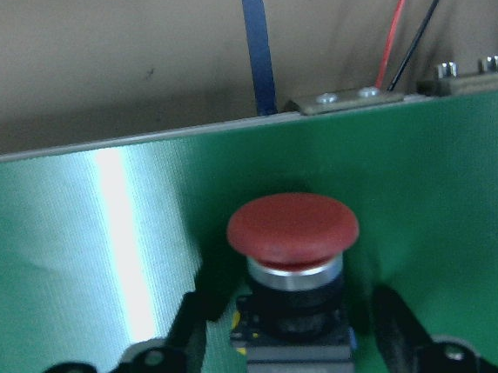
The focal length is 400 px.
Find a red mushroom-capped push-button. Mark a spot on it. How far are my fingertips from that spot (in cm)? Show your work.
Where the fingertips would meet: at (290, 312), depth: about 16.0 cm
Red mushroom-capped push-button: at (289, 231), depth: about 11.4 cm
Ahead = object depth - fingertip depth = 11.4 - 16.0 = -4.6 cm
Right of the fingertips: about -0.3 cm
Down from the fingertips: about -4.0 cm
Straight-line distance = sqrt(ahead^2 + right^2 + down^2) = sqrt((-4.6)^2 + (-0.3)^2 + (-4.0)^2) = 6.1 cm
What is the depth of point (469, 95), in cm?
13.0
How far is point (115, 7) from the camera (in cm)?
19.7
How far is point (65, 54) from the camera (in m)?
0.203
